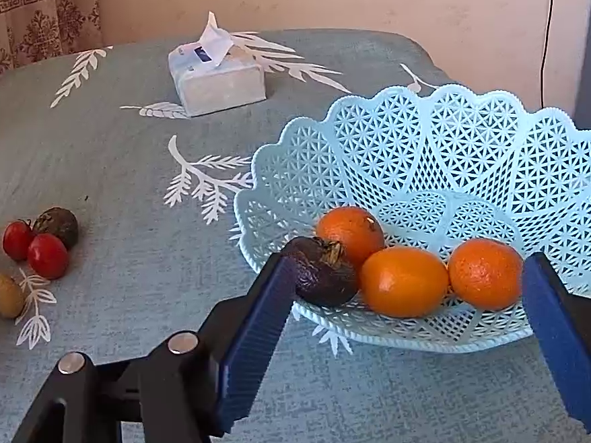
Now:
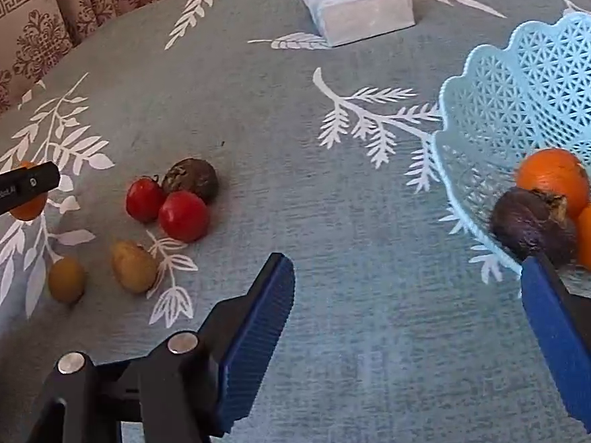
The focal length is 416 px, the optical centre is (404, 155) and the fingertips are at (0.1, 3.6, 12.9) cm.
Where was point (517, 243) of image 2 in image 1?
[292, 280]
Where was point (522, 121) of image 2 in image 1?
[335, 185]
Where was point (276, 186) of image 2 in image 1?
[124, 237]
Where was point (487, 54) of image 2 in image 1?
[304, 126]
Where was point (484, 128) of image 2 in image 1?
[295, 190]
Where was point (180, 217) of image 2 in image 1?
[44, 256]
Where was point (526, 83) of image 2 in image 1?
[341, 151]
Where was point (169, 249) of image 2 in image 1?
[36, 284]
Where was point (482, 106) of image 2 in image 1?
[295, 171]
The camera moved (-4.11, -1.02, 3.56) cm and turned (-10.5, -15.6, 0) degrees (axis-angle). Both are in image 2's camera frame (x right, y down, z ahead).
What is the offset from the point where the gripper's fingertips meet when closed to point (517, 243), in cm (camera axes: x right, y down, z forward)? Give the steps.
Same point in image 1: (292, 280)
Lens distortion: too large to triangulate
Estimated depth: about 14.7 cm
Right of the camera: about 4.2 cm
Down from the camera: about 3.3 cm
Offset = (right, down, depth) - fingertips = (4.2, 3.3, 14.7) - (0.1, 3.6, 12.9) = (4.1, -0.3, 1.8) cm
Between the fingers? no
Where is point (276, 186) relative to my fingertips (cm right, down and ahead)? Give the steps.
Same point in image 1: (124, 237)
Lens distortion: too large to triangulate
Estimated depth: about 23.2 cm
Right of the camera: about -7.4 cm
Down from the camera: about 1.8 cm
Offset = (right, down, depth) - fingertips = (-7.4, 1.8, 23.2) - (0.1, 3.6, 12.9) = (-7.5, -1.8, 10.3) cm
Between the fingers? no
